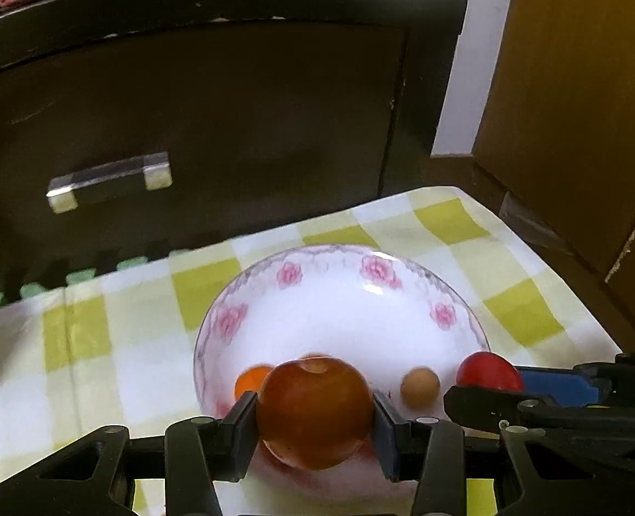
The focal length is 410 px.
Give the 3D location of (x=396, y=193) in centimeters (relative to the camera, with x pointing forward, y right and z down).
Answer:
(38.1, 7.4, -6.2)

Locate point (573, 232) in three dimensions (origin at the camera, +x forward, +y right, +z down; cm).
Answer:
(67.7, 48.8, -6.3)

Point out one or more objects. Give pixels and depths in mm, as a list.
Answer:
- flowered bowl (348, 287): 296 mm
- brownish-red round fruit (316, 414): 119 mm

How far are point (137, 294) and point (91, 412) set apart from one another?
3.96 inches

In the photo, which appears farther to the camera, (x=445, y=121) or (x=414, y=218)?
(x=445, y=121)

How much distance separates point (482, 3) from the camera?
0.68 m

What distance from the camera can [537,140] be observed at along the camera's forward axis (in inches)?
28.42

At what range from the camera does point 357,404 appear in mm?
124

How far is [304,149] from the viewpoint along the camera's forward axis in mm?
318

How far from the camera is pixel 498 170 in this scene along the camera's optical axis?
0.85 meters

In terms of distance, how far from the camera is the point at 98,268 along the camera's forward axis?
1.010 feet

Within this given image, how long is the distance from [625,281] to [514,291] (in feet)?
1.49

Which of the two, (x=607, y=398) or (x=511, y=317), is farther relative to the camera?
(x=511, y=317)

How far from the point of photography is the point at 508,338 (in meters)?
0.29

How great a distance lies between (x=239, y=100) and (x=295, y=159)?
0.232ft

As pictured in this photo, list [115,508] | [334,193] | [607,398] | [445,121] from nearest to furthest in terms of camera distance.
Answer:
[115,508] → [607,398] → [334,193] → [445,121]

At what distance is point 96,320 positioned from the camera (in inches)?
10.67

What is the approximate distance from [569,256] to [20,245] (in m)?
0.84
